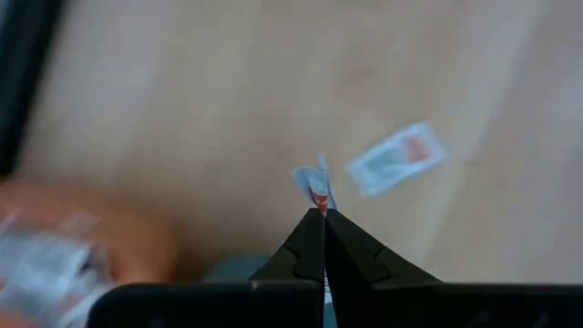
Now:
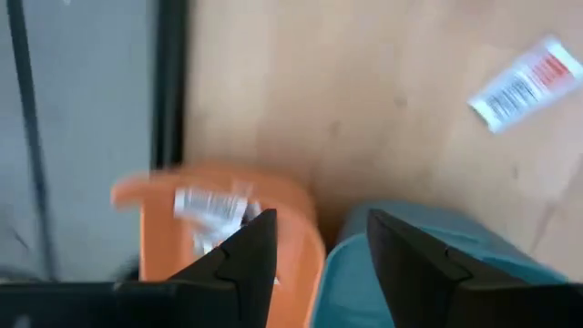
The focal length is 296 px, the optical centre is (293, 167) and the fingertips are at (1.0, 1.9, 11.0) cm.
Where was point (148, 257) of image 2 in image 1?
out of view
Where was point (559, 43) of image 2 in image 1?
[426, 128]
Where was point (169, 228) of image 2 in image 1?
out of view
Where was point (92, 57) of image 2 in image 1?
out of view
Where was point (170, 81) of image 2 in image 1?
[12, 78]
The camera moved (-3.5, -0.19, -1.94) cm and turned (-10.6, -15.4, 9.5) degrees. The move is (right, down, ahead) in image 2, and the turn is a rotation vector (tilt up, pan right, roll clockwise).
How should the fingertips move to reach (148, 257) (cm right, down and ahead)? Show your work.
In image 1: out of view, so can't triangulate
Depth ~ 24.5 cm
Right of the camera ~ -12.2 cm
Down from the camera ~ 7.5 cm
From the fingertips = (right, down, depth) - fingertips = (-12.2, 7.5, 24.5) - (1.0, 1.9, 11.0) = (-13.2, 5.6, 13.5) cm
If I closed now, would that point be between the fingertips? no
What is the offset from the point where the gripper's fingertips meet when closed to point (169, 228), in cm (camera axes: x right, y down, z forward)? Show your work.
In image 1: out of view, so can't triangulate
Depth ~ 26.4 cm
Right of the camera = (x - centre x) * depth / focal length = (169 - 293) * 26.4 / 296 = -11.1 cm
Down from the camera = (y - centre y) * depth / focal length = (228 - 167) * 26.4 / 296 = 5.4 cm
From the fingertips = (right, down, depth) - fingertips = (-11.1, 5.4, 26.4) - (1.0, 1.9, 11.0) = (-12.1, 3.5, 15.4) cm
If I closed now, would that point be between the fingertips? no
